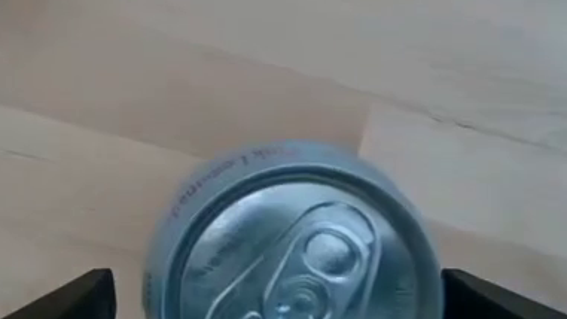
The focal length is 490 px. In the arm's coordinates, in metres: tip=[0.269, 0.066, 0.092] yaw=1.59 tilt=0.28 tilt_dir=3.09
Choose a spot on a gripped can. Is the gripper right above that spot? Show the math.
Gripped can: at (292, 292)
Spot straight below the gripper: (284, 295)
Gap right in the image: about 0.000 m
Gap up in the image: about 0.004 m
Image right, in the arm's axes = (cos(yaw), sin(yaw)) = (cos(1.59), sin(1.59)) = (-0.019, 1.000)
Image up, in the arm's axes = (-sin(yaw), cos(yaw)) = (-1.000, -0.019)
Move = gap right * image right + gap up * image up = 0.000 * (-0.019, 1.000) + 0.004 * (-1.000, -0.019) = (-0.004, 0.000) m
New position = tip + move = (0.269, 0.066) + (-0.004, 0.000) = (0.265, 0.066) m
Distance to move = sqrt((-0.004)^2 + 0.000^2) = 0.004 m
Lined up (within 0.02 m)? 0.004 < 0.02, so yes
